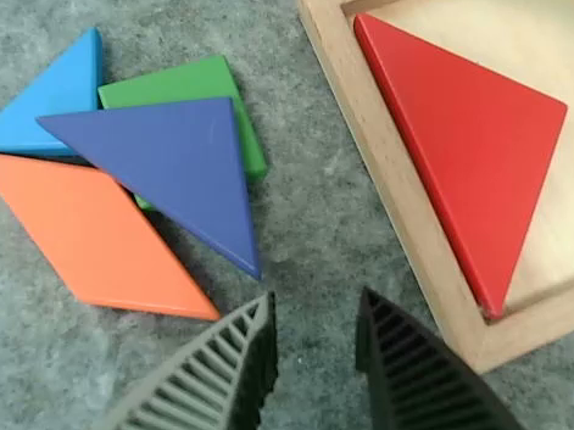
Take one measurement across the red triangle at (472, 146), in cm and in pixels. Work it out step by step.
True size ≈ 4.6 cm
Opposite edges: (418, 171), (565, 105)
Size in the image = √((565 - 418)² + (171 - 105)²) = 161 px
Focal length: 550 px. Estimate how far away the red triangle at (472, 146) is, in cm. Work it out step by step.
Distance = focal length × true size / size in the image = 550 × 4.6 / 161 = 15.7 cm
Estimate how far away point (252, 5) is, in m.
0.16
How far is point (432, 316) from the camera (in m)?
0.14
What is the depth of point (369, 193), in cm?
14.9
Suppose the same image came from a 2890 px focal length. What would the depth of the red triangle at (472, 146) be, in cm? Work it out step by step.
Distance = focal length × true size / size in the image = 2890 × 4.6 / 161 = 82.6 cm
